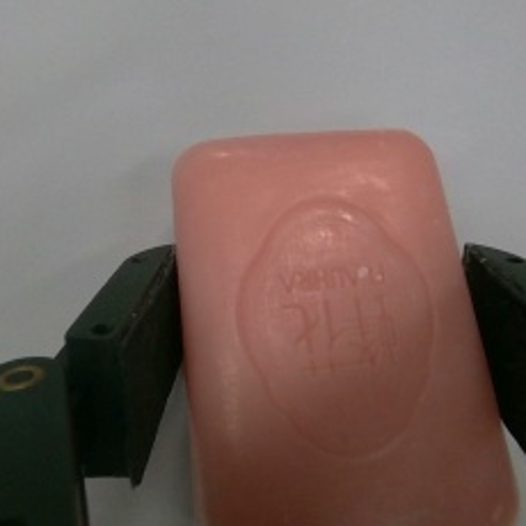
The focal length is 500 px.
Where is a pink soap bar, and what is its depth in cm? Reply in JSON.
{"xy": [346, 433], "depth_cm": 7.5}
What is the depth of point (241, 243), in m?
0.082
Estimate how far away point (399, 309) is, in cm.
8.0
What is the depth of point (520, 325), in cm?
7.8
